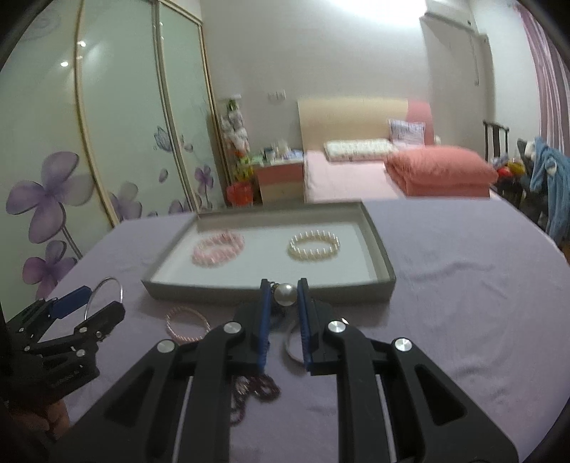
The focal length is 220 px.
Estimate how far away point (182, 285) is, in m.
0.242
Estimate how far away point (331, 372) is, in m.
0.067
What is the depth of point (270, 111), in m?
2.002
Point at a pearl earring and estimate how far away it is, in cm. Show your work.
Position in the image: (284, 294)
Edges: (282, 306), (288, 283)
Span in the image = √((288 - 282)² + (306 - 283)²) = 24 px
Physical span ≈ 1.4 cm
Depth = focal length × physical span / span in the image = 220 × 1.4 / 24 = 12.8 cm
